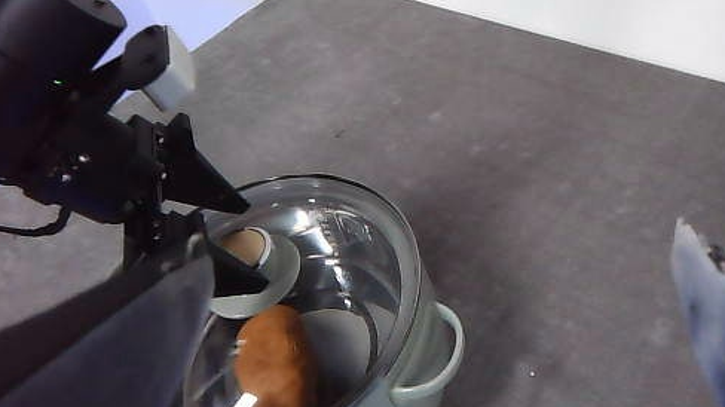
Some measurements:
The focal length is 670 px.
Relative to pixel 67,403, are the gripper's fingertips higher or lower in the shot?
Higher
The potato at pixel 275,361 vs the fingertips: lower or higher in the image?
Lower
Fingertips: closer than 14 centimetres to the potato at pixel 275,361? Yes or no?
No
